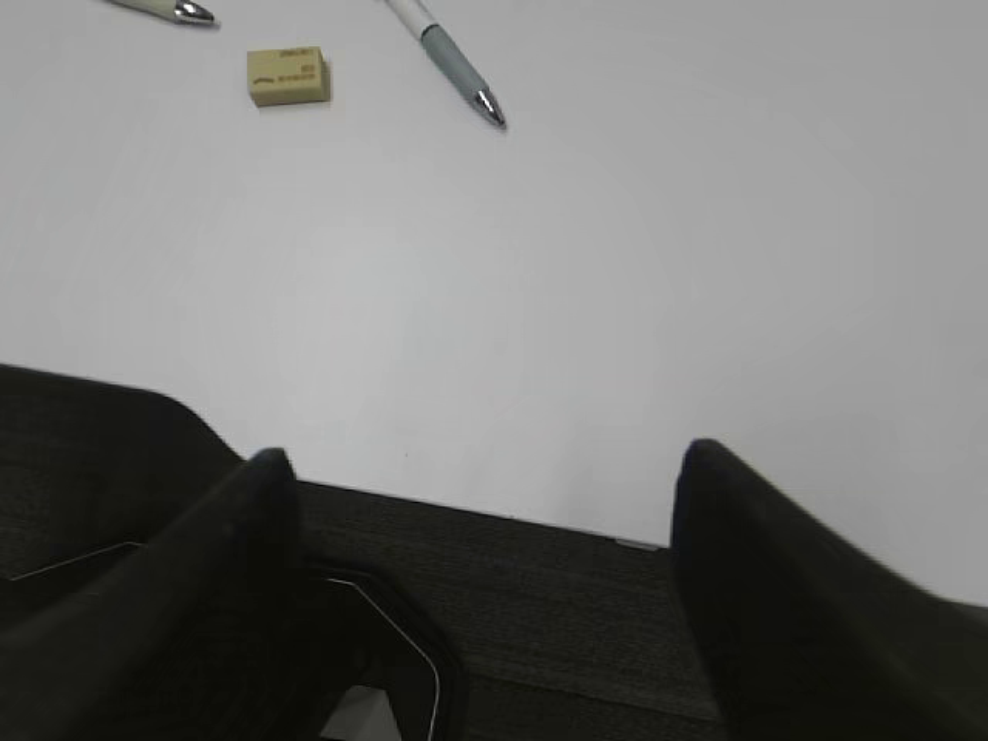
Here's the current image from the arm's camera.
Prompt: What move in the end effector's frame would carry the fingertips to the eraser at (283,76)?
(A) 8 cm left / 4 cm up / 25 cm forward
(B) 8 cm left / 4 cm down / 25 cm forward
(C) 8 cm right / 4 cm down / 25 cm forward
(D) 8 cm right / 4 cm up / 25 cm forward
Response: A

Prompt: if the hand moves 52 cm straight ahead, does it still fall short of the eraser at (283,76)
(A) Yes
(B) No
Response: B

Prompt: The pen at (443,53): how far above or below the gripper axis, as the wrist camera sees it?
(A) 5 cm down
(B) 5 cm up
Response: B

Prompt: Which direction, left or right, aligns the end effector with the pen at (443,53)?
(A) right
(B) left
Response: B

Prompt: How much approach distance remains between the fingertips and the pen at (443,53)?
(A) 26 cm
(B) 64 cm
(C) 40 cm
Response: A

